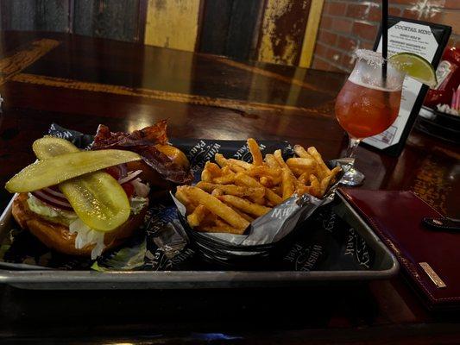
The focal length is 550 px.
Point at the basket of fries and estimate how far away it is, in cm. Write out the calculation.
Position in the image: (254, 203)
Edge pixels: (186, 232), (338, 165)
Apparent span = √((338 − 186)² + (232 − 165)²) = 166 px
Actual span ≈ 15.8 cm
Distance = focal length × actual span ÷ apparent span = 550 × 15.8 ÷ 166 = 52.3 cm
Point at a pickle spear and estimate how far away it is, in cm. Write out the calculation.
Position in the image: (66, 169)
Edge pixels: (5, 186), (136, 153)
Apparent span = √((136 − 5)² + (186 − 153)²) = 135 px
Actual span ≈ 12.2 cm
Distance = focal length × actual span ÷ apparent span = 550 × 12.2 ÷ 135 = 49.7 cm
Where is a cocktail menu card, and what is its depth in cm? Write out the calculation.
Position in the image: (411, 89)
Edge pixels: (392, 154), (421, 21)
Apparent span = √((421 − 392)² + (154 − 21)²) = 136 px
Actual span ≈ 19.5 cm
Distance = focal length × actual span ÷ apparent span = 550 × 19.5 ÷ 136 = 78.9 cm
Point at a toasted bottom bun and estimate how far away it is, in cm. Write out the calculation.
Position in the image: (62, 231)
Edge pixels: (15, 219), (131, 235)
Apparent span = √((131 − 15)² + (235 − 219)²) = 117 px
Actual span ≈ 10.6 cm
Distance = focal length × actual span ÷ apparent span = 550 × 10.6 ÷ 117 = 49.8 cm
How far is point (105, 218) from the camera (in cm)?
47.1
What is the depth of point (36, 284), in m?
0.432
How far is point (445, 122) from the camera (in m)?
0.927
